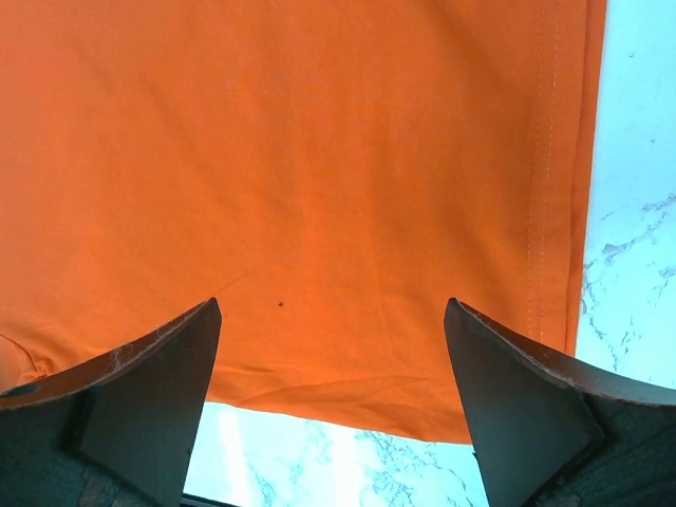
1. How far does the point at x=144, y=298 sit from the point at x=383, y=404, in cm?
18.5 cm
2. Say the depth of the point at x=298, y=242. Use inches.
9.8 in
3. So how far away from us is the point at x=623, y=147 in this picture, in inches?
7.4 in
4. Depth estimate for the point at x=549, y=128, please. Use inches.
7.6 in
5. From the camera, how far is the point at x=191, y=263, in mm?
277 mm
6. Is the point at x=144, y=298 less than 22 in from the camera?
yep
